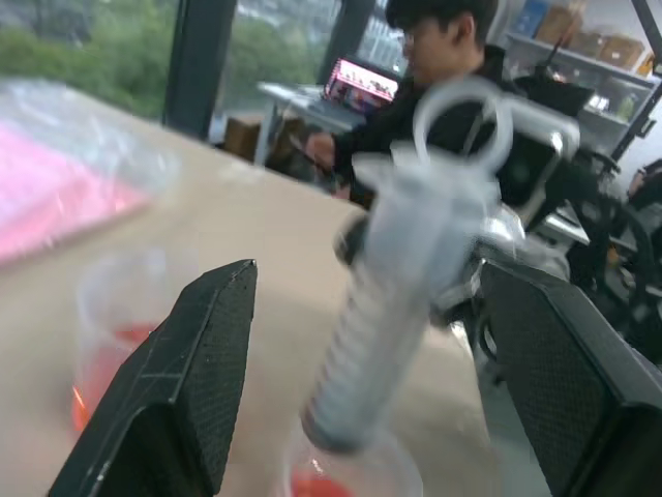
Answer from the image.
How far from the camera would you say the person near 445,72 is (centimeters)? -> ~92.1 centimeters
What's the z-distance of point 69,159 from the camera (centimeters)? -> ~46.2 centimeters
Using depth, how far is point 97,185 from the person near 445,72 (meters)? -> ~0.774 meters
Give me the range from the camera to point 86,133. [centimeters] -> ~49.1 centimeters
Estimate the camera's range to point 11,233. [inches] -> ~13.5 inches
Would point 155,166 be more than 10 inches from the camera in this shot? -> yes
